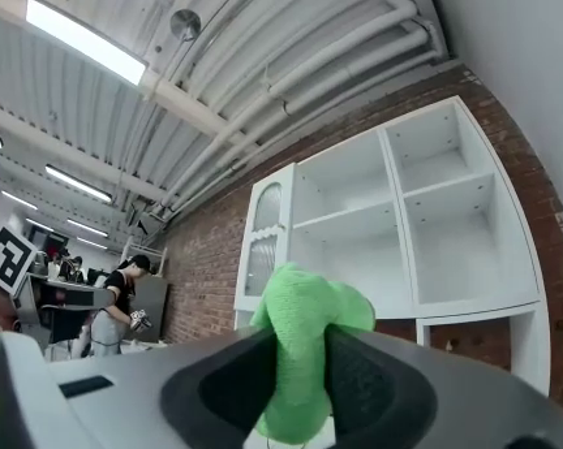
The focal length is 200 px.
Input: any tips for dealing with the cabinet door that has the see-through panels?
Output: open it gently by the frame, don't press the panels
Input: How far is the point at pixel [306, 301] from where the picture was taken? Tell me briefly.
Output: 0.10 metres from the camera.
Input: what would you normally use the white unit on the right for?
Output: storing or displaying things
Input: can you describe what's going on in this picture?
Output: a dark gripper is holding something soft and light green in front of a white shelving unit with empty compartments. behind it there's a brick wall, and white pipes and bright strip lights run along the ceiling. off to the left, a person in a black cap and dark top is standing near some desks and equipment.
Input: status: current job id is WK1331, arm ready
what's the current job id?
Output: the current job id is WK1331.
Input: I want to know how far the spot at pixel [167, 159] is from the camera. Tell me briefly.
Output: Roughly 2.48 metres from the viewpoint.
